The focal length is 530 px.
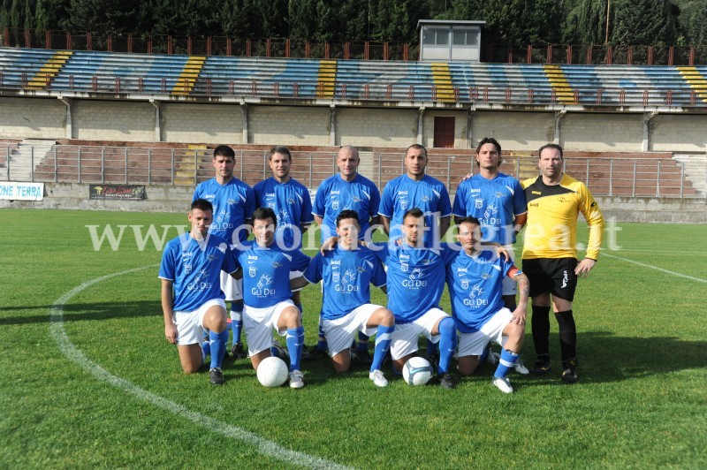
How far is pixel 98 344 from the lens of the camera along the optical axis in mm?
4953

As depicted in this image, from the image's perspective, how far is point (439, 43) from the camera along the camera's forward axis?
33375 millimetres

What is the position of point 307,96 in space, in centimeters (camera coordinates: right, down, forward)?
(-261, -778, 3011)

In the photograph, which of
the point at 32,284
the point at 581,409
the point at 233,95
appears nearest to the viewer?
the point at 581,409

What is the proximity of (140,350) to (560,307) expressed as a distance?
146 inches

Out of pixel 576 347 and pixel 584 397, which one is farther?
pixel 576 347

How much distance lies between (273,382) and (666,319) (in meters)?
4.81

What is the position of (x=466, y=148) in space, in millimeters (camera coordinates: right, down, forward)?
(6046, -4623, 28703)

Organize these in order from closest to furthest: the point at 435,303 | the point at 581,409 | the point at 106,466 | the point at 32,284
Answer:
the point at 106,466 < the point at 581,409 < the point at 435,303 < the point at 32,284

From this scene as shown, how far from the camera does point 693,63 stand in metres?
32.4

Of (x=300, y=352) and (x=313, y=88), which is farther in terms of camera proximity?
(x=313, y=88)

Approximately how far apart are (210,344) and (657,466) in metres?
3.14

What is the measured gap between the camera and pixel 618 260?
438 inches

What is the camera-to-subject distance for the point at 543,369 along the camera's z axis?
444 cm

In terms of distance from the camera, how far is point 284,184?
17.6ft

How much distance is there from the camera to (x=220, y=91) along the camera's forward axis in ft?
100

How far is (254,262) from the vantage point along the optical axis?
459 centimetres

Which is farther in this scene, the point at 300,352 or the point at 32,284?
the point at 32,284

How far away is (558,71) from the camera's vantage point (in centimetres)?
3253

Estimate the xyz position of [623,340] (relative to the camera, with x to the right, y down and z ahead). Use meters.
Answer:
(2.72, 1.07, 5.40)

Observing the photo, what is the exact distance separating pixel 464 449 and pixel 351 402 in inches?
37.1

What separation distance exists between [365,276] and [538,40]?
4179 cm

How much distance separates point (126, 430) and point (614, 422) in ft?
10.0
